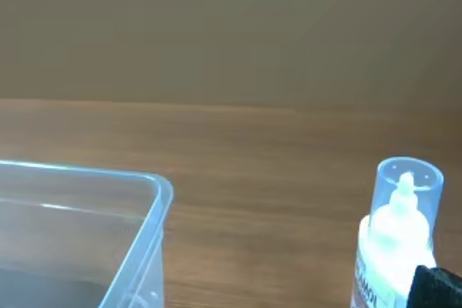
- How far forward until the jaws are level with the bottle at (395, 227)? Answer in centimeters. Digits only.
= 11.1
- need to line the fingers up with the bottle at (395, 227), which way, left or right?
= right
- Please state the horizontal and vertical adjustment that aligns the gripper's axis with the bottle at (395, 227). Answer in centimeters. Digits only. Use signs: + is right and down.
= [9.5, 7.1]
